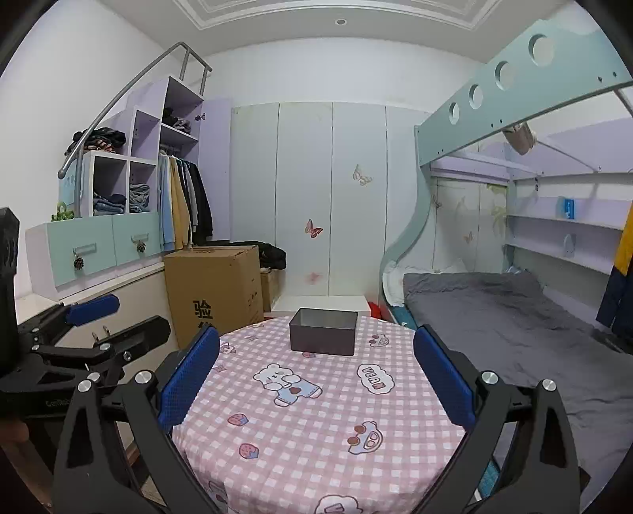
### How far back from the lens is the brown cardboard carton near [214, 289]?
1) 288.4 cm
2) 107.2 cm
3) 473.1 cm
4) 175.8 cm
2)

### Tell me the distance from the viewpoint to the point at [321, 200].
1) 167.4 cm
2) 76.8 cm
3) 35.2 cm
1)

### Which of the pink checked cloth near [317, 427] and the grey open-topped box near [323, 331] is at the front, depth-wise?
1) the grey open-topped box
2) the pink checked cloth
2)

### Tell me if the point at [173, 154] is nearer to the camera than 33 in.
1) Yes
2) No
2)

